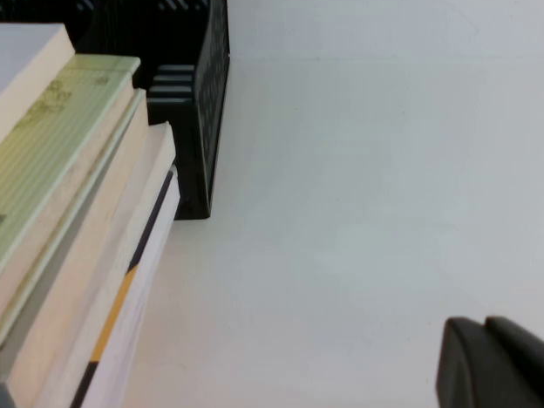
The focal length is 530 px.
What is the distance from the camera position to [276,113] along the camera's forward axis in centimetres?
48.2

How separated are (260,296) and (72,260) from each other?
0.144 metres

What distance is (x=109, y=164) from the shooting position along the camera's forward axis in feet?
0.758

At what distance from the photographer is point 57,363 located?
17.6cm

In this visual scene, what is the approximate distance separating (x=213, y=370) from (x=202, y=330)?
27 mm

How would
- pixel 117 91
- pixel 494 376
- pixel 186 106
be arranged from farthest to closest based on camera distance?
1. pixel 186 106
2. pixel 117 91
3. pixel 494 376

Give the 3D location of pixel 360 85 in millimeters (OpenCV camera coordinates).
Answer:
(87, -116, 523)

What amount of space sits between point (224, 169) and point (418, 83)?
0.765 ft

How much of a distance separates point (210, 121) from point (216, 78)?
0.061 m

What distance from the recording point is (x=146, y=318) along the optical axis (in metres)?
0.302

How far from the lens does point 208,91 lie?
15.01 inches

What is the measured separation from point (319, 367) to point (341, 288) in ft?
0.189

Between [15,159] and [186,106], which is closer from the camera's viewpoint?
[15,159]

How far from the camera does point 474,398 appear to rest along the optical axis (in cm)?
8.4

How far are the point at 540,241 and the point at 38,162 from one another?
0.309 m

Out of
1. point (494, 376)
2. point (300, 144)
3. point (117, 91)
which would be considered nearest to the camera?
point (494, 376)

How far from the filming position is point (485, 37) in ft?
1.847

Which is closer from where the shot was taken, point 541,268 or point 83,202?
point 83,202

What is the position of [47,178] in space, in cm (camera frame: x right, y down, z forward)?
(-8.1, -0.9, 19.3)

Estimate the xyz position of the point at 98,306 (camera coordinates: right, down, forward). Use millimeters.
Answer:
(-66, 39, 202)

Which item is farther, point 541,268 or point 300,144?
point 300,144

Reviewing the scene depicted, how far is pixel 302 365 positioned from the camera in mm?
279

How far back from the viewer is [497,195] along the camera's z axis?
39.2 cm
